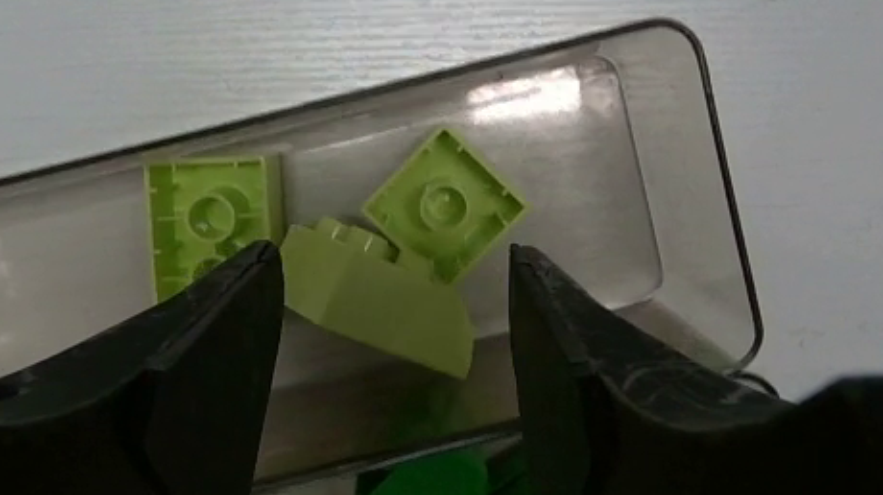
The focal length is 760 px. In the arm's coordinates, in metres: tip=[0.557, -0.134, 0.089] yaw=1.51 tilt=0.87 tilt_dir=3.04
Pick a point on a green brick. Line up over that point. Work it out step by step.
Green brick: pixel (214, 208)
Going straight down, the gripper lands at: (391, 241)
Error right in the image ≈ -0.047 m
Error up in the image ≈ 0.007 m
Image right, in the arm's axes = (cos(yaw), sin(yaw)) = (cos(1.51), sin(1.51)) = (0.061, 0.998)
Image up, in the arm's axes = (-sin(yaw), cos(yaw)) = (-0.998, 0.061)
Move = error right · image right + error up · image up = -0.047 · (0.061, 0.998) + 0.007 · (-0.998, 0.061) = (-0.010, -0.046) m
Target = tip + move = (0.557, -0.134) + (-0.010, -0.046) = (0.547, -0.180) m
Length of the move = √((-0.010)² + (-0.046)²) = 0.047 m
Lined up to begin with (within 0.02 m)? 0.047 ≥ 0.02, so no
